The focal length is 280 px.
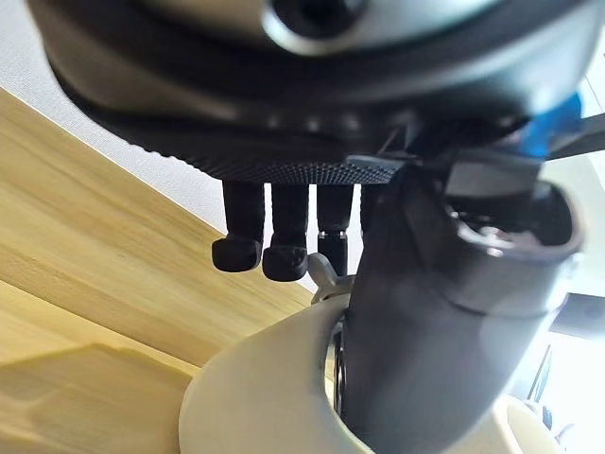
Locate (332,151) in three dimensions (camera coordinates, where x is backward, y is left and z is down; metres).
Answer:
(-0.058, -0.004, -0.018)

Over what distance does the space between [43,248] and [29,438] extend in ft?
0.296

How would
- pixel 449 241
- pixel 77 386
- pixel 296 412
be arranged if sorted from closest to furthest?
pixel 449 241
pixel 296 412
pixel 77 386

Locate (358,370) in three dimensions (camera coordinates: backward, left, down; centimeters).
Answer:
(-6.7, -1.1, 3.1)

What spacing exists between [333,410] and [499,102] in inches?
2.98

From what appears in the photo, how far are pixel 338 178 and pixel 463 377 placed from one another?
0.055 m

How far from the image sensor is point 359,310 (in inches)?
2.59

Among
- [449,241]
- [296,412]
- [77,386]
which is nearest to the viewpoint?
[449,241]

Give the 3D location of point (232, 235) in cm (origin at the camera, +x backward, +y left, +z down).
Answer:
(-13.3, 3.9, -0.3)

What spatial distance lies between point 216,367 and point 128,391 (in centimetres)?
4.4

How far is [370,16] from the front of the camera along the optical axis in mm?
38

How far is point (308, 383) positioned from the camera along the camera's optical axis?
7.7 centimetres

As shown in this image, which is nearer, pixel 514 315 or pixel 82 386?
pixel 514 315

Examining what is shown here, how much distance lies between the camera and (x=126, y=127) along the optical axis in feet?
0.189

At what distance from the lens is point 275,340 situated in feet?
0.298

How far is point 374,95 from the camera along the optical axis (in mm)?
45

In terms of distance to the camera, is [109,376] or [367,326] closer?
[367,326]

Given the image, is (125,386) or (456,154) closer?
(456,154)

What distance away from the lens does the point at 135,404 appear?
4.42 inches

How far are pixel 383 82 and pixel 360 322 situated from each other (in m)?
0.049

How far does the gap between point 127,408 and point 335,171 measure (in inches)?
4.67

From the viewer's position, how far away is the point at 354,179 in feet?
0.252

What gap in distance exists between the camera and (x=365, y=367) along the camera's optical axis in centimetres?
6.5
